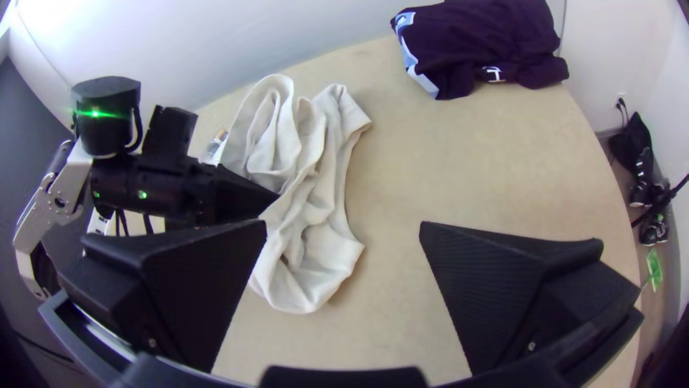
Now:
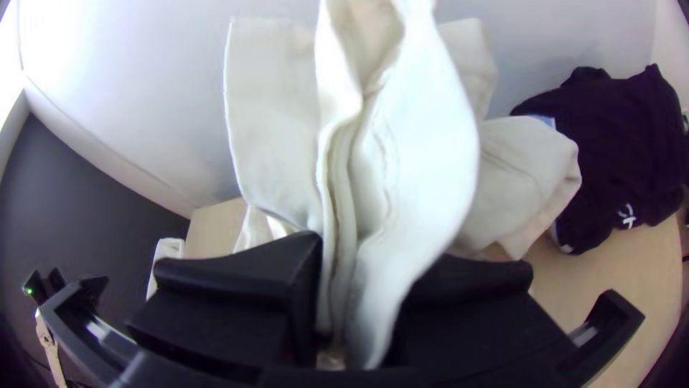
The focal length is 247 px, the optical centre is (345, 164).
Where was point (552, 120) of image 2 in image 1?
[413, 12]
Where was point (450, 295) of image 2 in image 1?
on the gripper
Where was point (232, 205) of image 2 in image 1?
hidden
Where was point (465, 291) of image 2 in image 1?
on the gripper
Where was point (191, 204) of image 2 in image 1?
hidden
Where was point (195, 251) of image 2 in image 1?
hidden
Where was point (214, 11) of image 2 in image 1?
out of view
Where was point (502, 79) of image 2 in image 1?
hidden
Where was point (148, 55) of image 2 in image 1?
out of view
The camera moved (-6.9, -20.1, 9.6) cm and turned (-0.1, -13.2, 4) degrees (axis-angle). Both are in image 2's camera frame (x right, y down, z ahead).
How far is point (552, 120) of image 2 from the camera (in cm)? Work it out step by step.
In image 1: (413, 12)
Lens distortion: too large to triangulate
Depth by eye ≈ 19.7 cm
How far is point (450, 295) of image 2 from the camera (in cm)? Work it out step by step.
In image 1: it moves with the camera, so can't triangulate
Depth by eye ≈ 4.0 cm
